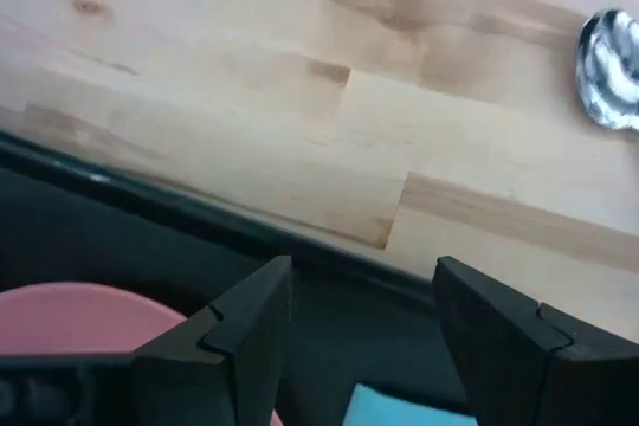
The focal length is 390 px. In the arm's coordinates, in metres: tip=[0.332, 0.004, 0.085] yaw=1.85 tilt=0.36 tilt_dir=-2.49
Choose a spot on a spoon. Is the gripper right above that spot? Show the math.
Spoon: pixel (620, 64)
Going straight down, the gripper lands at: (380, 241)
Error right in the image ≈ 0.112 m
Error up in the image ≈ 0.087 m
Image right, in the arm's axes = (cos(yaw), sin(yaw)) = (cos(1.85), sin(1.85)) = (-0.276, 0.961)
Image up, in the arm's axes = (-sin(yaw), cos(yaw)) = (-0.961, -0.276)
Move = error right × image right + error up × image up = 0.112 × (-0.276, 0.961) + 0.087 × (-0.961, -0.276) = (-0.115, 0.084) m
Goal = tip + move = (0.332, 0.004) + (-0.115, 0.084) = (0.217, 0.088) m
Length of the move = √((-0.115)² + 0.084²) = 0.142 m
Lined up (within 0.02 m)? 0.142 ≥ 0.02, so no
